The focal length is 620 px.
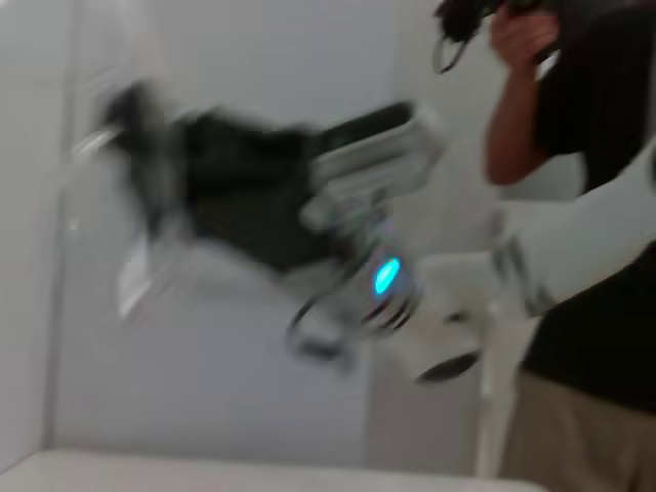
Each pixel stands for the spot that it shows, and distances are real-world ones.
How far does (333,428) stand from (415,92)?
3.695ft

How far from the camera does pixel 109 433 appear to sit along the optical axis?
28.45 inches

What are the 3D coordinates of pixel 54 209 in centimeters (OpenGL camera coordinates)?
(-29.3, 4.3, -69.4)

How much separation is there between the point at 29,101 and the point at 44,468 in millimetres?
388

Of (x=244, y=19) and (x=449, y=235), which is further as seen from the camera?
(x=449, y=235)

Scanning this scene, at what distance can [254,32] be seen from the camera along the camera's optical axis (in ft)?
2.351

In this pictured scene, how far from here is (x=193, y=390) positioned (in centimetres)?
72.8

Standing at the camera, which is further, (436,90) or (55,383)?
(436,90)

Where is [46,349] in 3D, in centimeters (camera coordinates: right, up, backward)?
(-30.6, -11.2, -70.3)

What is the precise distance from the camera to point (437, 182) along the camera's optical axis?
5.492 ft

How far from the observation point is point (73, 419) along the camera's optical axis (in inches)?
28.25

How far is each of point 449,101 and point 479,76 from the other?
0.346 feet

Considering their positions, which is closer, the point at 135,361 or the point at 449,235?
the point at 135,361

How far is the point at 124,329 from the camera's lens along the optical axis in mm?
714

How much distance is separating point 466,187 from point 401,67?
1.192ft

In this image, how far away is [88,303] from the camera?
27.84 inches

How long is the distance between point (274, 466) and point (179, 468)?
105 millimetres

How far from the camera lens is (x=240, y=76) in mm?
717

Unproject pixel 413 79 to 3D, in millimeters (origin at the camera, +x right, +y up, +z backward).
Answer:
(243, 447, -1652)

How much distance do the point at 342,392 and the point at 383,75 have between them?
0.380m

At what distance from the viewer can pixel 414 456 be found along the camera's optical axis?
1665mm
